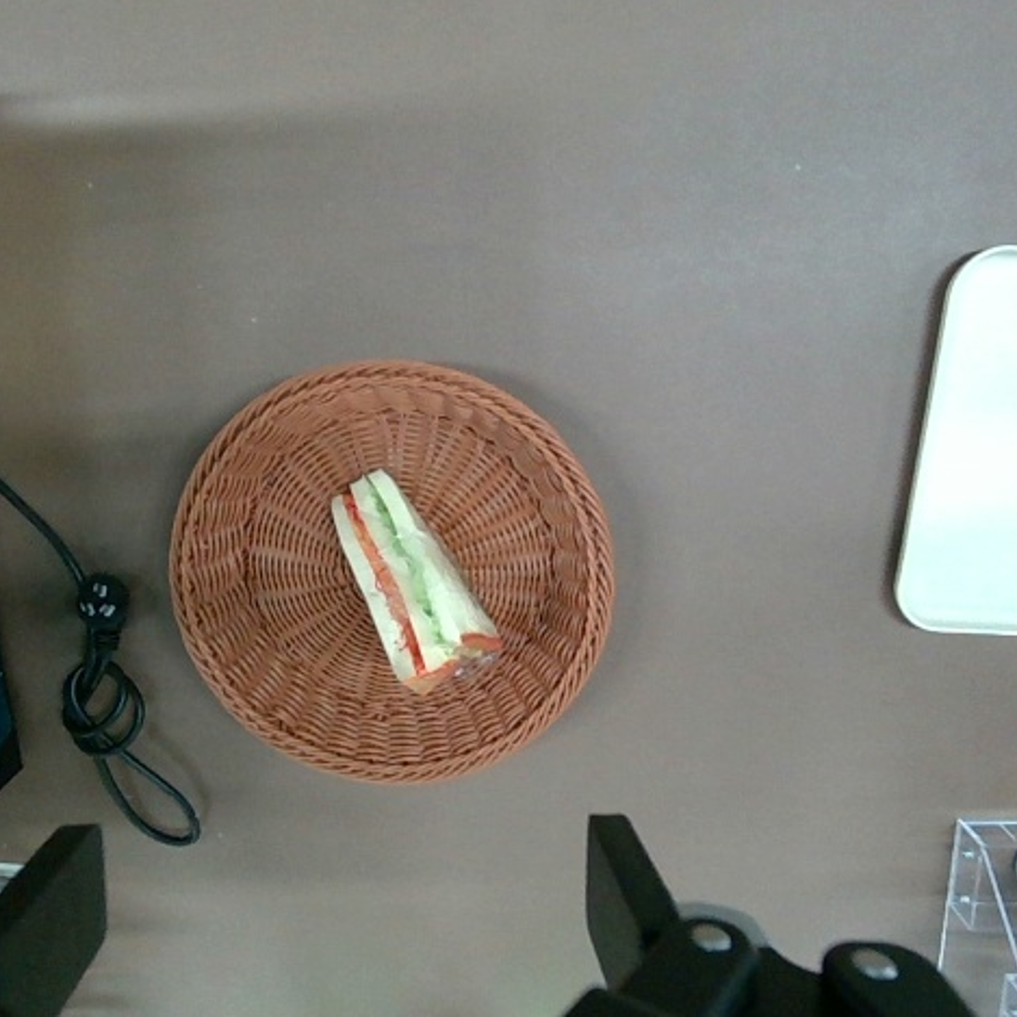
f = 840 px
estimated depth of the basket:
23.5 inches
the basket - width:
11.5 inches
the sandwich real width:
2.3 inches
